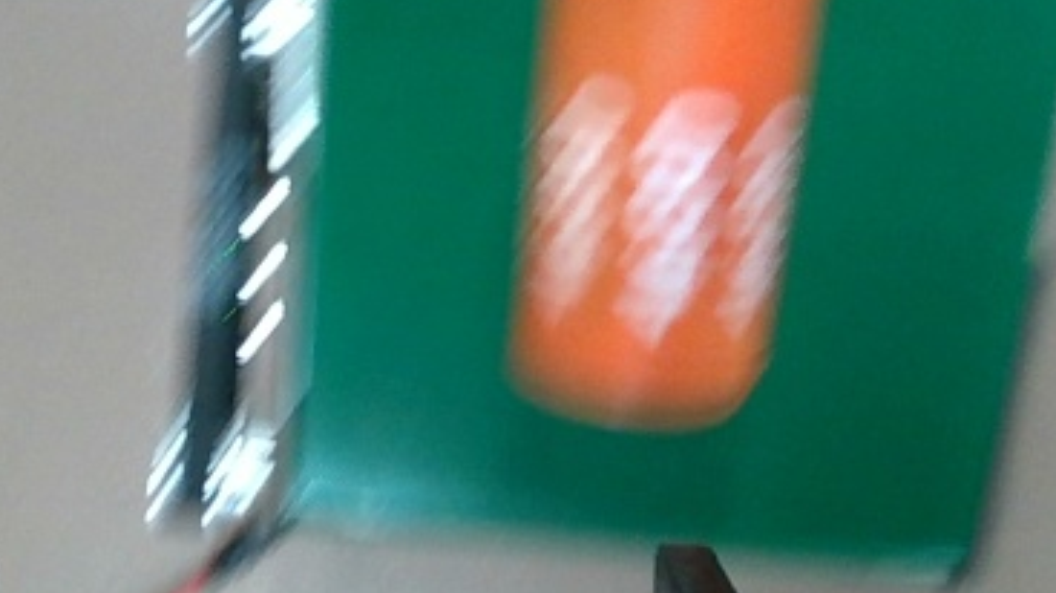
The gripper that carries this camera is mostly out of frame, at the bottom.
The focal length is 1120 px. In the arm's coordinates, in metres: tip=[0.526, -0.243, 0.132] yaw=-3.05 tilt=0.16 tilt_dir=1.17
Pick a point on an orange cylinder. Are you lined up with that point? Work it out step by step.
Orange cylinder: pixel (671, 165)
Going straight down, the gripper lands at: (381, 364)
Offset right in the picture ≈ 0.058 m
Offset up in the picture ≈ 0.047 m
Picture right, in the arm's axes = (cos(yaw), sin(yaw)) = (cos(-3.05), sin(-3.05)) = (-0.996, -0.091)
Picture up, in the arm's axes = (-sin(yaw), cos(yaw)) = (0.091, -0.996)
Move = offset right · picture right + offset up · picture up = 0.058 · (-0.996, -0.091) + 0.047 · (0.091, -0.996) = (-0.053, -0.052) m
Target = tip + move = (0.526, -0.243) + (-0.053, -0.052) = (0.473, -0.295) m
Distance to move = √((-0.053)² + (-0.052)²) = 0.074 m
Lined up (within 0.02 m)? 0.074 ≥ 0.02, so no
